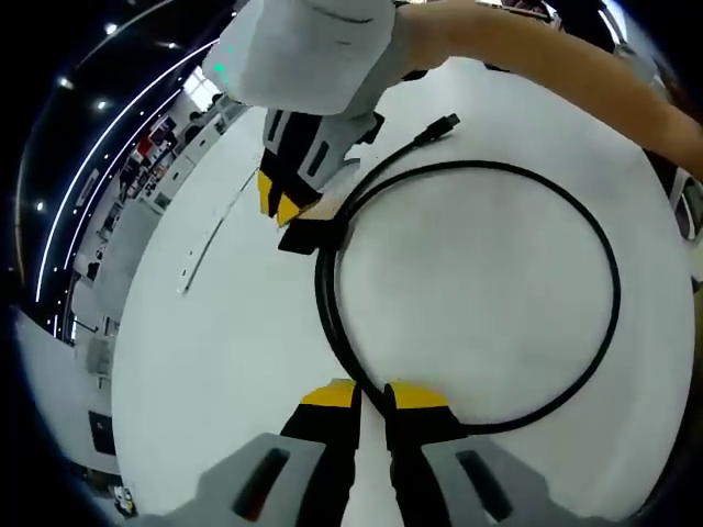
The spot at <241, 141> has a depth from the camera of 0.481m.
Relative to the camera, the spot at <413, 331> sits at a depth of 0.138m.
The camera depth at the spot at <280, 148> is 0.145m.
